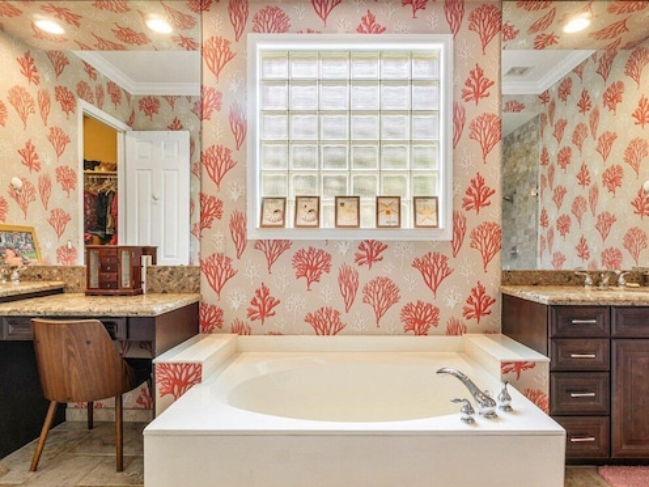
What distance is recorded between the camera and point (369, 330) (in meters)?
2.49

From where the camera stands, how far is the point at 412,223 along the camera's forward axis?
250cm

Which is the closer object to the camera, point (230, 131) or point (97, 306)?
point (97, 306)

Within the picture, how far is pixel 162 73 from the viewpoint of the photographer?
256cm

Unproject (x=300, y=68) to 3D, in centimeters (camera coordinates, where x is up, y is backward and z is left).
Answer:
(105, -257, 14)

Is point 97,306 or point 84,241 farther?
point 84,241

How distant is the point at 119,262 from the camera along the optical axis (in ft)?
7.98

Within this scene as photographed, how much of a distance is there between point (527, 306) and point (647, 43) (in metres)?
1.82

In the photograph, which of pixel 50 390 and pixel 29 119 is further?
pixel 29 119

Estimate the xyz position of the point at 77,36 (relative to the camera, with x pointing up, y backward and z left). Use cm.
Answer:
(123, -263, 145)

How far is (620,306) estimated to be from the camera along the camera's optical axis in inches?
75.1

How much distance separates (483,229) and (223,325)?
164cm

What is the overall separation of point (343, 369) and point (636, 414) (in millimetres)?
1416

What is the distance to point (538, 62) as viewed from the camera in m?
2.45

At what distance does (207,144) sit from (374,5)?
127 cm

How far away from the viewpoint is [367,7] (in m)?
2.46

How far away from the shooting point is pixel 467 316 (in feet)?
8.07

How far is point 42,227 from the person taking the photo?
271cm

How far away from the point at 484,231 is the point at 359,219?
745 mm

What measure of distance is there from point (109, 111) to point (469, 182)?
2168 millimetres

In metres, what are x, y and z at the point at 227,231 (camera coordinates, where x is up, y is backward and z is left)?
(0.07, -2.54, 0.57)
